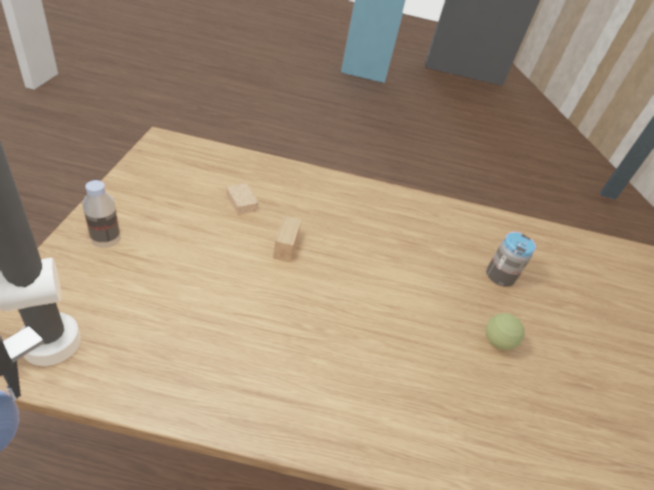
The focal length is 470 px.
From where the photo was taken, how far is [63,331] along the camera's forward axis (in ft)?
2.419

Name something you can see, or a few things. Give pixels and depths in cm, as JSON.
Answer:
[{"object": "block", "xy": [286, 239], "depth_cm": 95.4}, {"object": "jar", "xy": [510, 259], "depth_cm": 98.0}, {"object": "ball", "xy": [505, 331], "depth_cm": 86.1}, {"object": "box", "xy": [242, 199], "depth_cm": 106.2}]

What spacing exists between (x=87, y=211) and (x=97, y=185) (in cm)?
5.3

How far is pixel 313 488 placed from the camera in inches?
52.29

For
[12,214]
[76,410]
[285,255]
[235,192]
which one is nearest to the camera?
[12,214]

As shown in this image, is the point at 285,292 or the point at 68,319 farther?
the point at 285,292

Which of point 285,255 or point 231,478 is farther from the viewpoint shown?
point 231,478

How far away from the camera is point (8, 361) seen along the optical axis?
0.336 metres

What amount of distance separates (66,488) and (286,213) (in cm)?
92.6

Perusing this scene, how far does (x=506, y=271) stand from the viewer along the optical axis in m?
0.999

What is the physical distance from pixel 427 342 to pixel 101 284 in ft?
2.009

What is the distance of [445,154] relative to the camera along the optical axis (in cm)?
282.9

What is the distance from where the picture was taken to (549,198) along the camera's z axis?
2.664 metres

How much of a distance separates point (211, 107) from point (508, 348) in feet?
7.792

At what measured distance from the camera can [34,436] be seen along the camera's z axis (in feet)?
4.283

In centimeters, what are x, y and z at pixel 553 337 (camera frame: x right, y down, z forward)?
(45.7, 18.7, 95.1)

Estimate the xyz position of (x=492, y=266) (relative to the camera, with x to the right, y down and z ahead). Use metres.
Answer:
(0.359, 0.048, 1.026)

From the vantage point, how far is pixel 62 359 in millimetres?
735
